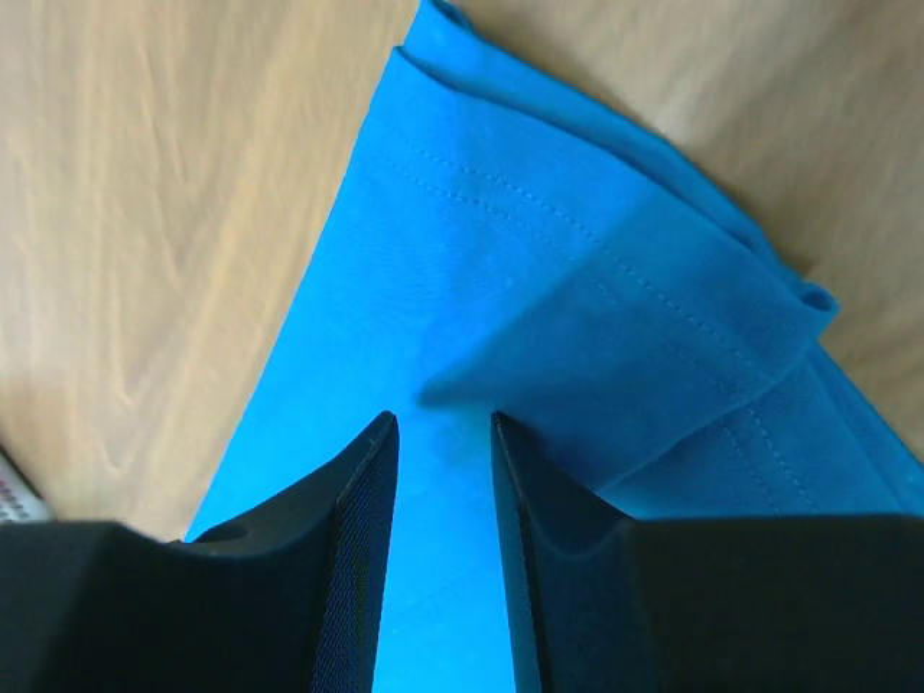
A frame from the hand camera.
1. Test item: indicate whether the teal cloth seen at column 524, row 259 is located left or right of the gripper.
Right
